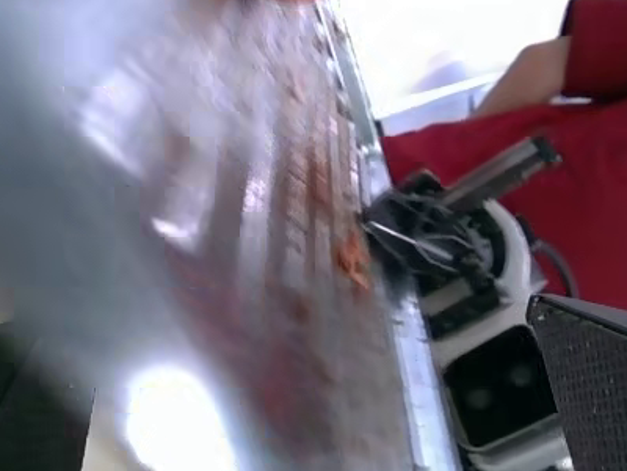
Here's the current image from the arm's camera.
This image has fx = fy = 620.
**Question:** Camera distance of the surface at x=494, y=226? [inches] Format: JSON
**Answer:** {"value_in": 9.9}

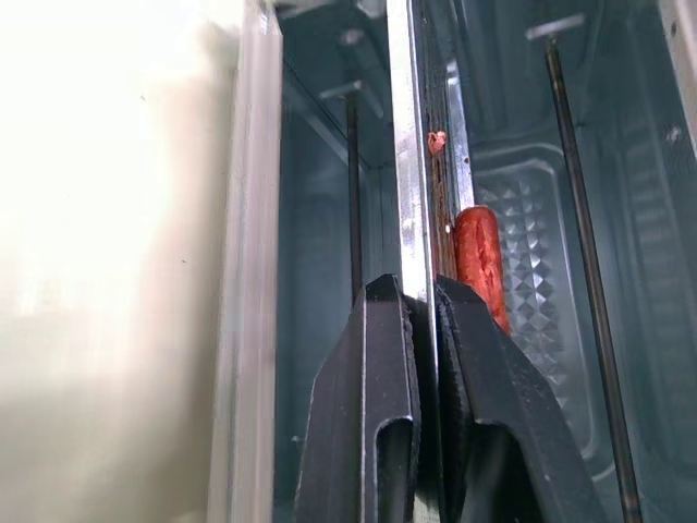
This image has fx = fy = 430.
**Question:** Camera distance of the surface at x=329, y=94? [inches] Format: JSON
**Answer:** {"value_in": 9.4}

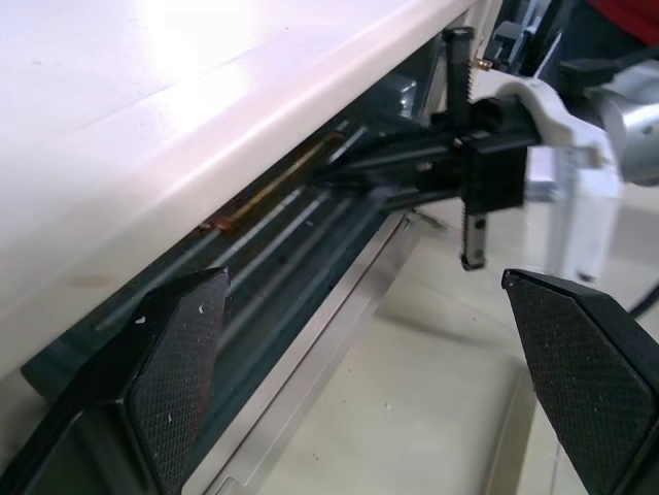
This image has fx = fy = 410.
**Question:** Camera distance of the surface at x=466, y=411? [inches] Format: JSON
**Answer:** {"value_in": 9.3}

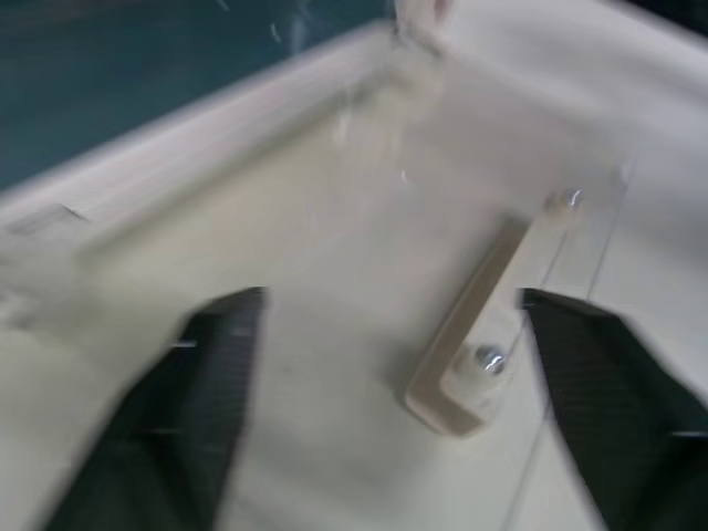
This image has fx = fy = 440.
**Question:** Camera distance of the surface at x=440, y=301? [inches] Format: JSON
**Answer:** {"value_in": 7.1}

